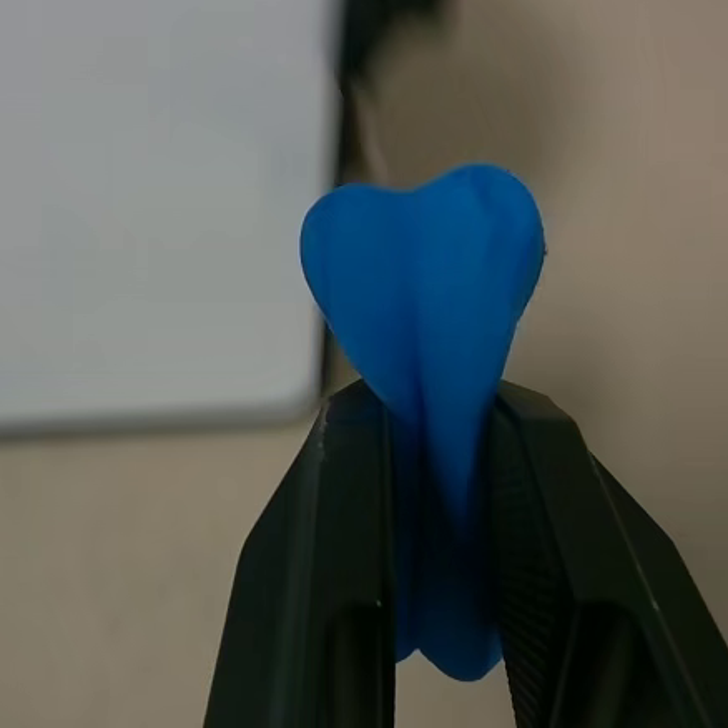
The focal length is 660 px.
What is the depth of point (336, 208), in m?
0.09
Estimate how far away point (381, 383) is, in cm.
8.1
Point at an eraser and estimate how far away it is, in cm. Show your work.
Pixel: (426, 286)
Opposite edges: (413, 191), (492, 666)
Span in pixels = sqrt((492 - 413)**2 + (666 - 191)**2) = 482 px
Physical span ~ 6.3 cm
Depth = focal length * physical span / span in pixels = 660 * 6.3 / 482 = 8.6 cm
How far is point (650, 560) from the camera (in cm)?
6.2
